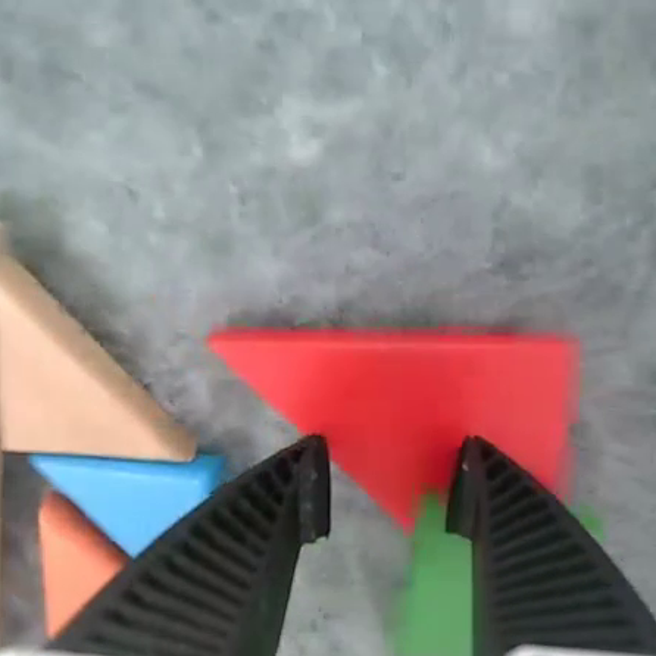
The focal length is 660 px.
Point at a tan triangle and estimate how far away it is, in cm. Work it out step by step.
Location: (59, 390)
Endpoints: (3, 448), (104, 348)
Apparent size = √((104 - 3)² + (448 - 348)²) = 142 px
Actual size ≈ 2.6 cm
Distance = focal length × actual size / apparent size = 660 × 2.6 / 142 = 12.1 cm
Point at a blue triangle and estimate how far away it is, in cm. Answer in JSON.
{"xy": [133, 493], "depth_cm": 12.6}
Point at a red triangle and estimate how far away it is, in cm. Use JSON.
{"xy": [412, 390], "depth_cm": 13.0}
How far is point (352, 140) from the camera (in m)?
0.12
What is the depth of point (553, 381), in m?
0.13
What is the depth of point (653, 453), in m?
0.15
